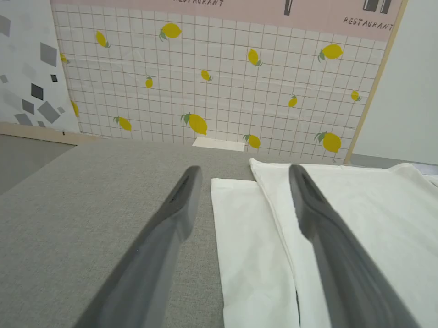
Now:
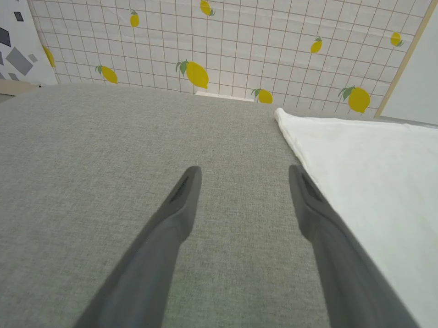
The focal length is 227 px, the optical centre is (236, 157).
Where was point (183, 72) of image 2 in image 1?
[186, 122]
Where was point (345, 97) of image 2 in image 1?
[320, 140]
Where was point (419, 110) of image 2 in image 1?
[389, 149]
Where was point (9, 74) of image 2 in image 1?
[38, 122]
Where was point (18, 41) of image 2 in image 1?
[50, 96]
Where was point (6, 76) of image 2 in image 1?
[35, 123]
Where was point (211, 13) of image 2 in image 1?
[210, 78]
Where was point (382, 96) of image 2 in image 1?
[351, 139]
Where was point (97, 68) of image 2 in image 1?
[114, 118]
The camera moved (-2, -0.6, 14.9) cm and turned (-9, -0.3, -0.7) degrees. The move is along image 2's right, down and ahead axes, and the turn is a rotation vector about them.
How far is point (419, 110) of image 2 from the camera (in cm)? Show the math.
Same point in image 1: (389, 149)
Lens distortion: too large to triangulate
Depth: about 99.2 cm
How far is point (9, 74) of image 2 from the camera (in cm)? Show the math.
Same point in image 1: (38, 122)
Lens distortion: too large to triangulate
Depth: about 90.1 cm
